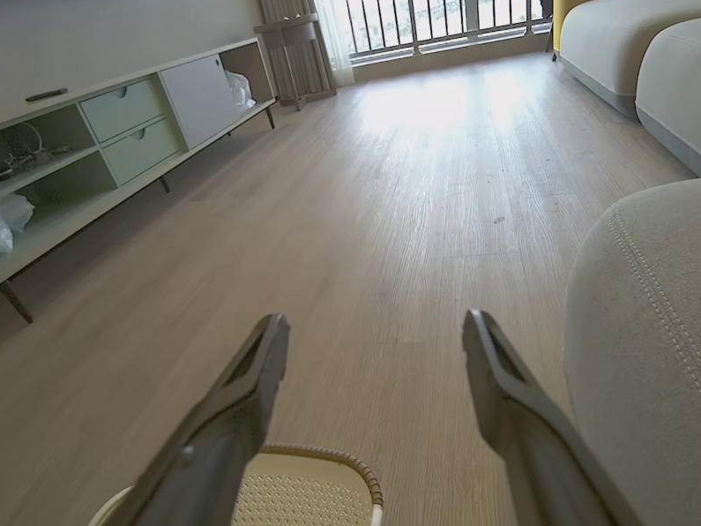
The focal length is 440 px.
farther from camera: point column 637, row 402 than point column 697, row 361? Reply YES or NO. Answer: YES
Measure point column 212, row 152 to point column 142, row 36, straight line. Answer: In the real scene, point column 212, row 152 and point column 142, row 36 are separated by 0.63 meters, point to point.
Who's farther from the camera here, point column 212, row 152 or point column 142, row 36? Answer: In this photo, of point column 212, row 152 and point column 142, row 36, the more distant one is point column 212, row 152.
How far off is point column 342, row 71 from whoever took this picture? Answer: The estimated depth of point column 342, row 71 from the camera is 3.25 meters.
